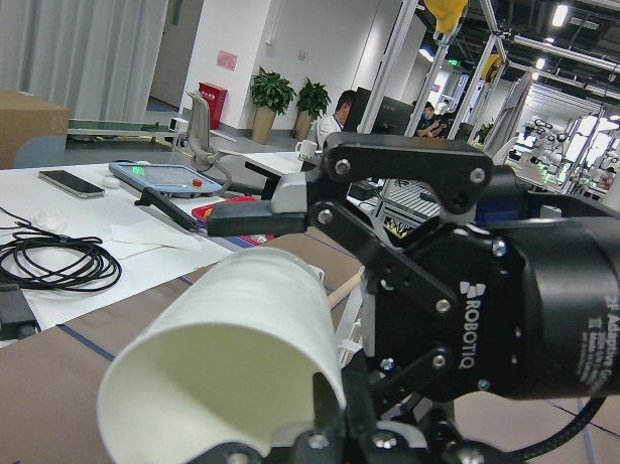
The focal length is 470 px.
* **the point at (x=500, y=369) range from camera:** 186 millimeters.
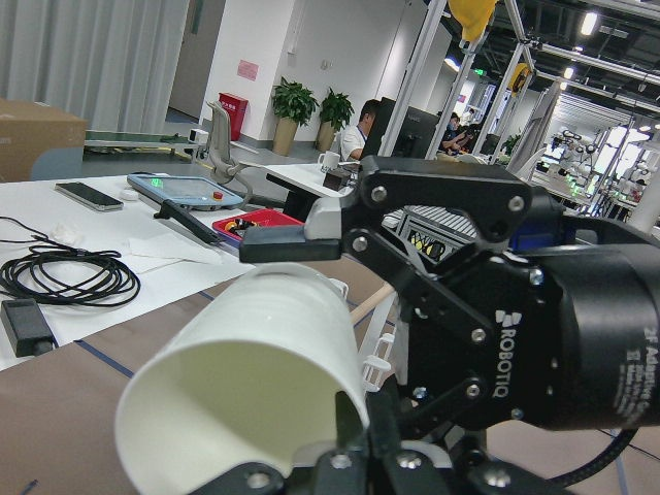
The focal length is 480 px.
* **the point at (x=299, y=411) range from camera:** 198 millimeters.
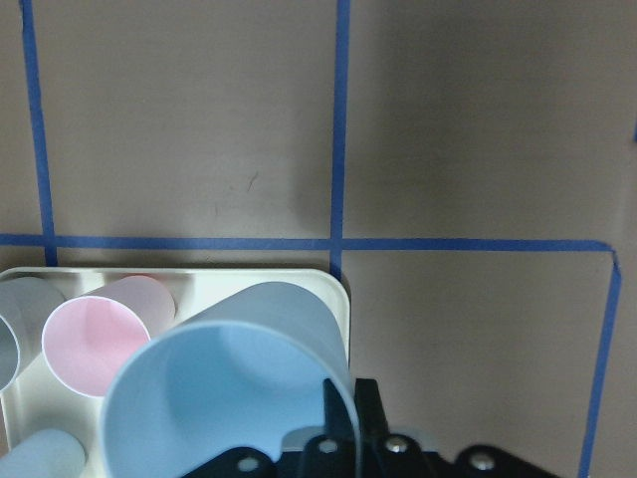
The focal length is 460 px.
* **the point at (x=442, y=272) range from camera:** 391 millimeters.
